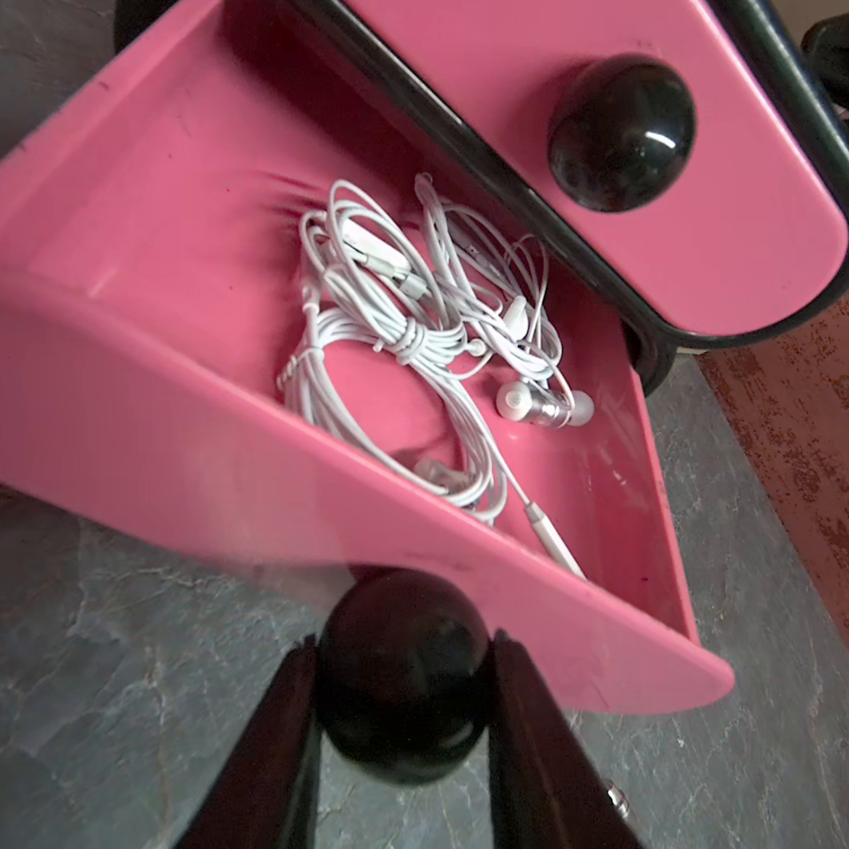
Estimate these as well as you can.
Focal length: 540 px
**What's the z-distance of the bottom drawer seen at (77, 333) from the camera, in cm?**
about 6.7 centimeters

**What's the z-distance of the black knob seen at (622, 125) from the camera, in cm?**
about 11.3 centimeters

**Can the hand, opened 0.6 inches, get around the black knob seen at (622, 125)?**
no

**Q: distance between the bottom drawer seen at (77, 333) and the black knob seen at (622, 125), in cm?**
about 10.7 centimeters

